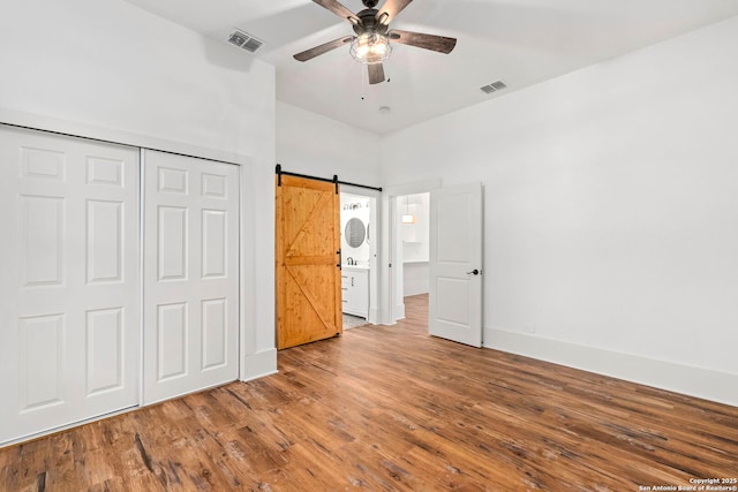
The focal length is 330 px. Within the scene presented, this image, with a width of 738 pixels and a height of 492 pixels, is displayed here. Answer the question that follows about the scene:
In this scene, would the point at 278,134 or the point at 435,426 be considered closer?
the point at 435,426

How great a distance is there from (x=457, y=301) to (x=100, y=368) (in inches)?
157

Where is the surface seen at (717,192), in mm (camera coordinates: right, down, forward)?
(3112, -473, 2914)

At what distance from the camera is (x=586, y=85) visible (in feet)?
11.9

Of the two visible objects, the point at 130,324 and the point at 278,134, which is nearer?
the point at 130,324

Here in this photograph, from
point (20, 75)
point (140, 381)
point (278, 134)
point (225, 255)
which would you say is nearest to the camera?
point (20, 75)

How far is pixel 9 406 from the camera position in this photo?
2.22 metres

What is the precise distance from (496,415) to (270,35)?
386cm

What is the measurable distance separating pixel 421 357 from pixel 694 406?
96.5 inches

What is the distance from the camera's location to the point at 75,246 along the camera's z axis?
247 centimetres

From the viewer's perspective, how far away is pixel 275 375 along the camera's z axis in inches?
136

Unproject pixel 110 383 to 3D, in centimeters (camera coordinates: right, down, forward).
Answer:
(-207, 110, 261)

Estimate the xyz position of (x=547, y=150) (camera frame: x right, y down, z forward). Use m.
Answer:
(2.15, -1.15, 3.93)

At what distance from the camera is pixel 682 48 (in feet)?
10.1

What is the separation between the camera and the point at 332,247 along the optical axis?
498 cm

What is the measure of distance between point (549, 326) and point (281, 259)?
3.44 m

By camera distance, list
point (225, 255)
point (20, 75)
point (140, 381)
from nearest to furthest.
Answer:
point (20, 75) → point (140, 381) → point (225, 255)

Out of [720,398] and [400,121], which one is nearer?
[720,398]

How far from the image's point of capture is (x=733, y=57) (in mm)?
2848

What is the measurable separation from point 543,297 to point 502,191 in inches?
56.8

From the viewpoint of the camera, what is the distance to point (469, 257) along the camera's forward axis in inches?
178

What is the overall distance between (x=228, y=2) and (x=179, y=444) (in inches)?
132

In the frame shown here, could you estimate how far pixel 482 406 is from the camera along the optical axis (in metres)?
2.77
